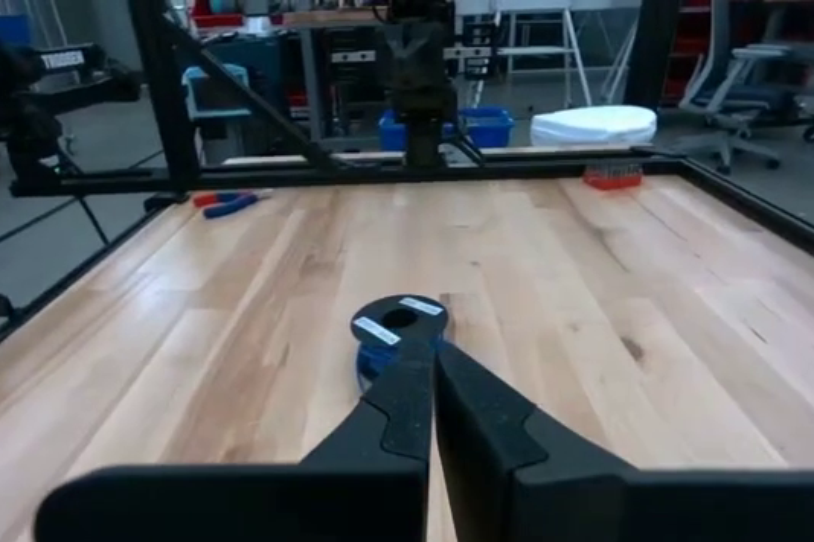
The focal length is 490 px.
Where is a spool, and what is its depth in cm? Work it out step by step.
Location: (403, 317)
Edge pixels: (359, 351), (438, 303)
Apparent span = √((438 - 359)² + (351 - 303)²) = 92 px
True span ≈ 6.5 cm
Depth = focal length · true span / apparent span = 490 · 6.5 / 92 = 34.6 cm
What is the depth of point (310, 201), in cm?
66.6
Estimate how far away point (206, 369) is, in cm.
35.8
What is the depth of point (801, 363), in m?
0.331
